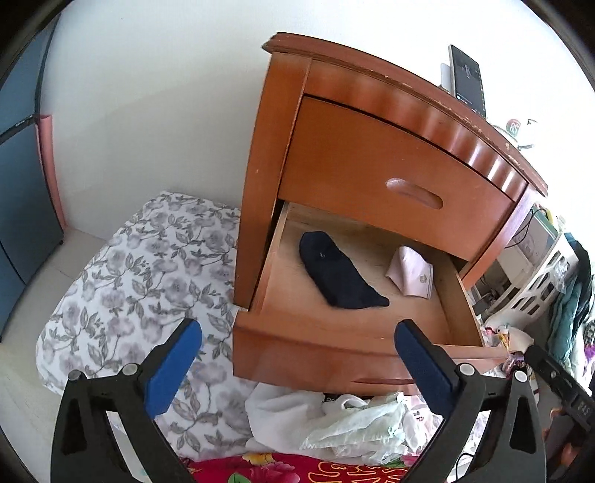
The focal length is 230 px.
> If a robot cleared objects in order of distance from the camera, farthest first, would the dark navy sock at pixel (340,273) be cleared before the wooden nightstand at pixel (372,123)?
Yes
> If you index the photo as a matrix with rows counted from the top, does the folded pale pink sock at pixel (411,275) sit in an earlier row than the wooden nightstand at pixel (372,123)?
No
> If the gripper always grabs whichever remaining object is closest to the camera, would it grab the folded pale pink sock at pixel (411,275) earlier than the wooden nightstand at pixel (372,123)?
No
